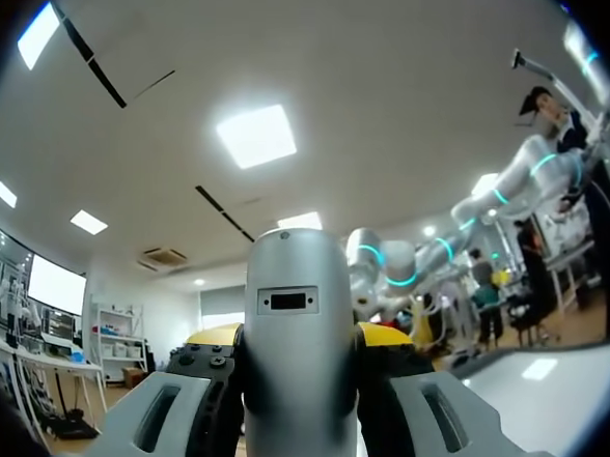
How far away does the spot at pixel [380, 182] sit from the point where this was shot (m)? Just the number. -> 2.82
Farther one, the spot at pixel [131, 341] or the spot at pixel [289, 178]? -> spot at pixel [131, 341]
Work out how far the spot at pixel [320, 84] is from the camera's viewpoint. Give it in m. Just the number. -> 1.50
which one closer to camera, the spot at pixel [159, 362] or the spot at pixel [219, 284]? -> spot at pixel [159, 362]
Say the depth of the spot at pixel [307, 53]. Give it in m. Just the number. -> 1.24
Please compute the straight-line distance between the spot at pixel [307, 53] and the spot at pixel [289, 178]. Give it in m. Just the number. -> 1.46
